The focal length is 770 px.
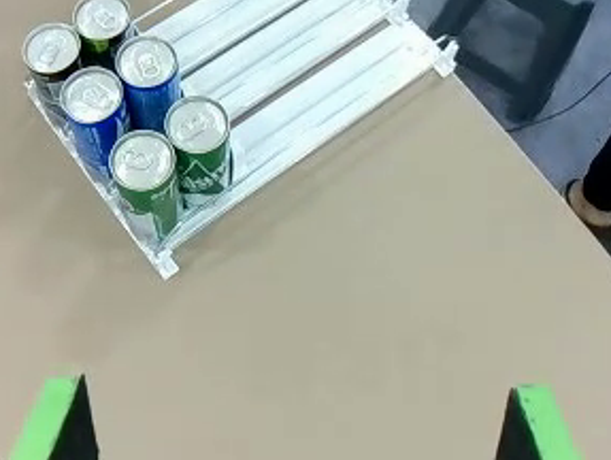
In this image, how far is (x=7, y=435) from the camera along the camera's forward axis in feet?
2.092

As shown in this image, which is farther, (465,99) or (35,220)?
(465,99)

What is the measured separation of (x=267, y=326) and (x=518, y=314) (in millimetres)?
241

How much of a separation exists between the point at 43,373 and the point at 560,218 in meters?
0.526

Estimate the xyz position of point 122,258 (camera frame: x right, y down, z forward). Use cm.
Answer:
(-17.1, 2.8, 70.1)

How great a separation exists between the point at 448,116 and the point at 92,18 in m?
0.370

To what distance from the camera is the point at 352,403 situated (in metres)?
0.678

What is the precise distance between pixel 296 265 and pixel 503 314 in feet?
0.667

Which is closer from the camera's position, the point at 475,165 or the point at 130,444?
the point at 130,444

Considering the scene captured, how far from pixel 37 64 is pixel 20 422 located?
1.043 feet

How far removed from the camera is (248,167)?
73.5cm

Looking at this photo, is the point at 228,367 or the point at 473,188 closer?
the point at 228,367

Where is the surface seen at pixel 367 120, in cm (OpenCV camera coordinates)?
(6.3, -11.1, 76.8)

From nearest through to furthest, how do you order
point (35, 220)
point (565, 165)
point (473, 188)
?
point (35, 220), point (473, 188), point (565, 165)

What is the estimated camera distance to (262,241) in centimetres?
71.8

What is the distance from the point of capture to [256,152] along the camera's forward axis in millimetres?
741

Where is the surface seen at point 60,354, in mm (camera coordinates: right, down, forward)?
(-222, 115, 667)

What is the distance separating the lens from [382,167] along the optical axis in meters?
0.753

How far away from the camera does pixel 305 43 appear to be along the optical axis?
0.785 meters

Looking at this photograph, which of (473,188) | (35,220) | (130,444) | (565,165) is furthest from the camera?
(565,165)

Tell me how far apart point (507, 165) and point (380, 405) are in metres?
0.279

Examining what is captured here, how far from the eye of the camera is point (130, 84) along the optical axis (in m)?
0.601

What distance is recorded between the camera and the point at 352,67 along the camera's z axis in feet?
2.563
